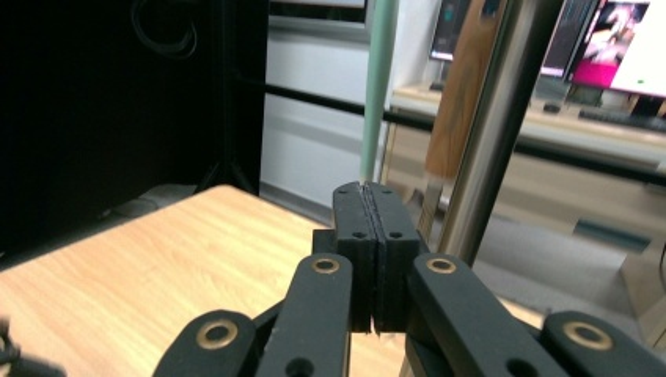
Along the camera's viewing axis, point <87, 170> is 4 ft out.
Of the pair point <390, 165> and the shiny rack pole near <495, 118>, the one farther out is point <390, 165>.
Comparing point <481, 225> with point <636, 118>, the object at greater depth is point <636, 118>.
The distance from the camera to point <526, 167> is 4 ft.
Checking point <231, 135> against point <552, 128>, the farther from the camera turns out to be point <231, 135>.
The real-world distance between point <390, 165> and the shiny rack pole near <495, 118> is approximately 5 ft.
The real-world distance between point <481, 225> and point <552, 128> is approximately 4 ft.
